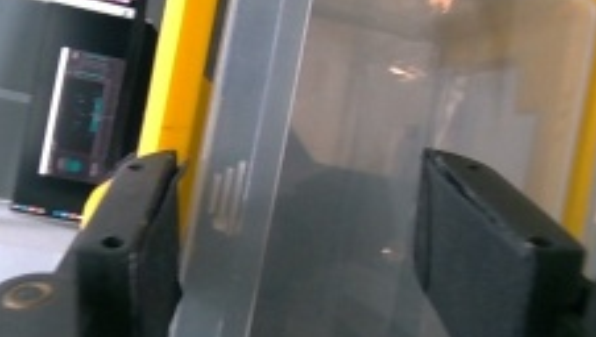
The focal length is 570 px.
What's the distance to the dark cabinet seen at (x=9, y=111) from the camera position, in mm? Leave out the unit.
1631
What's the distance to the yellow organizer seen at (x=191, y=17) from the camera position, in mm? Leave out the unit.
107
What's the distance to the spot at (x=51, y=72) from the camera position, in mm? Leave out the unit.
1437
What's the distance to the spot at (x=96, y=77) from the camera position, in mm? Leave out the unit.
1404
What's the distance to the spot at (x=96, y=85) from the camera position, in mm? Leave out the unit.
1401
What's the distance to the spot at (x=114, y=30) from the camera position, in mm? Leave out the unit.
1461
